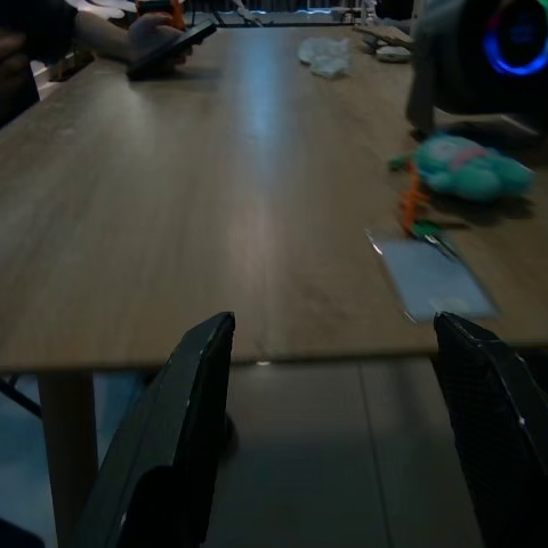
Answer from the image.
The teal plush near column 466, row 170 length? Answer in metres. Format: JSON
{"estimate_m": 0.103}
